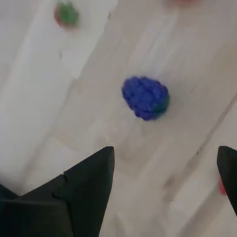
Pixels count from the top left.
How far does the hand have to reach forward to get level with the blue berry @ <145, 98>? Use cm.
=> 13.7 cm.
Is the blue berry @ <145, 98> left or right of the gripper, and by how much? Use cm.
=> Left 1.4 cm.
